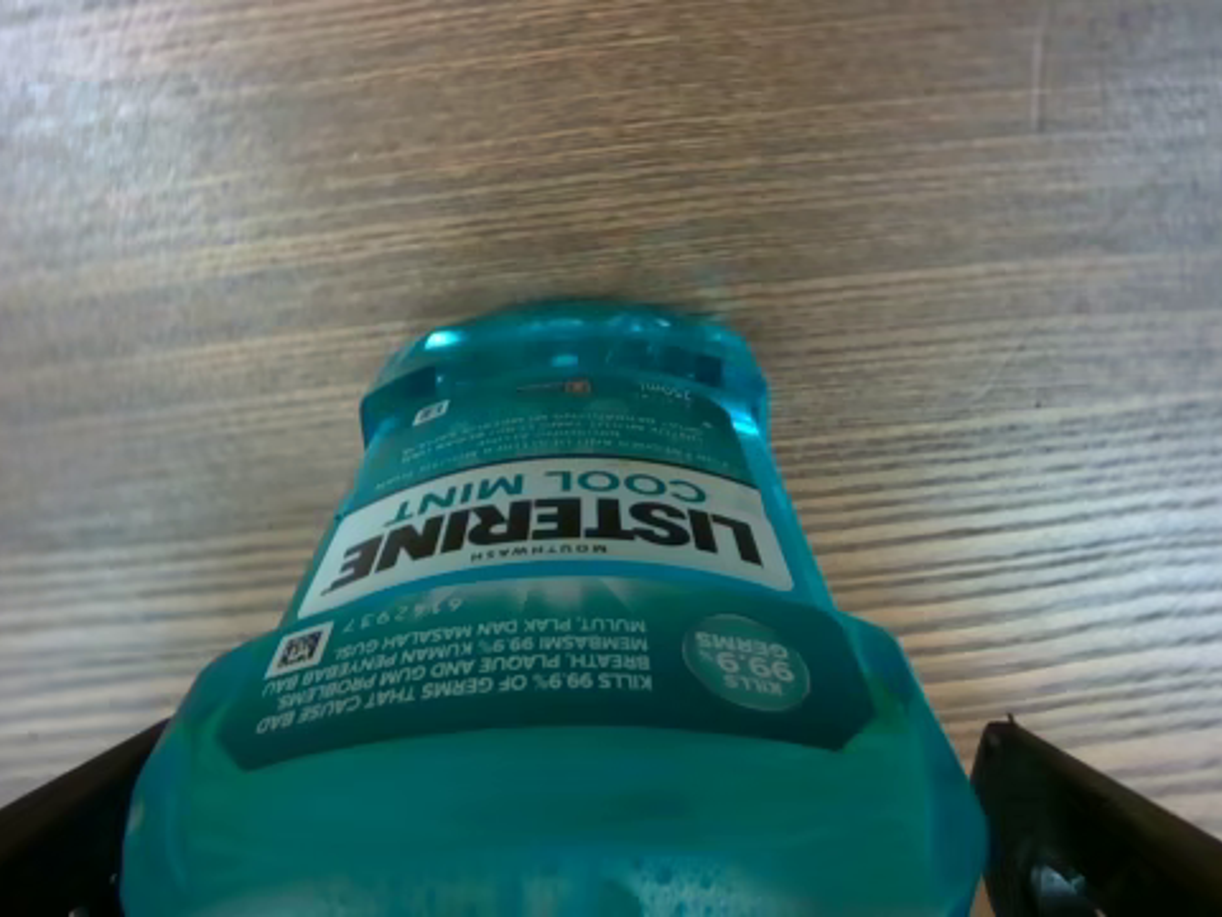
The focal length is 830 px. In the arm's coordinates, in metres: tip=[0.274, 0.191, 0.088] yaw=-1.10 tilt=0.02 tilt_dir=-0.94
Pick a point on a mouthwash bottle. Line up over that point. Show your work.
Mouthwash bottle: at (566, 714)
Spot straight below the gripper: (582, 423)
Offset right in the picture ≈ -0.003 m
Offset up in the picture ≈ 0.025 m, ignoring height (the point only appears below the landing spot because of the viewpoint)
Picture right, in the arm's axes = (cos(yaw), sin(yaw)) = (cos(-1.10), sin(-1.10)) = (0.454, -0.891)
Picture up, in the arm's axes = (-sin(yaw), cos(yaw)) = (0.891, 0.454)
Move = offset right × picture right + offset up × picture up = -0.003 × (0.454, -0.891) + 0.025 × (0.891, 0.454) = (0.021, 0.014) m
Target = tip + move = (0.274, 0.191) + (0.021, 0.014) = (0.295, 0.205) m
Length of the move = √(0.021² + 0.014²) = 0.025 m
Already lined up (within 0.02 m)? 0.025 ≥ 0.02, so no
